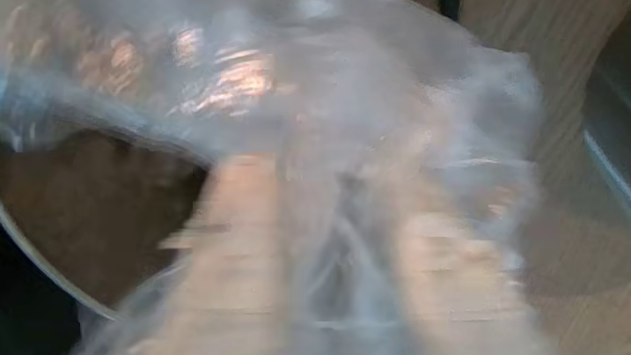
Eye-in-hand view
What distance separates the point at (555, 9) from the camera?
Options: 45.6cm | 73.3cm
45.6cm

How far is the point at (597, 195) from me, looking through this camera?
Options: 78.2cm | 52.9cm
52.9cm

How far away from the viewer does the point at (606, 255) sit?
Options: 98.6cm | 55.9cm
55.9cm

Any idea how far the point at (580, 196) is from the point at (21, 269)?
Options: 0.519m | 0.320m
0.519m

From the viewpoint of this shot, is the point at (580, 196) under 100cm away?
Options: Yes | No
Yes

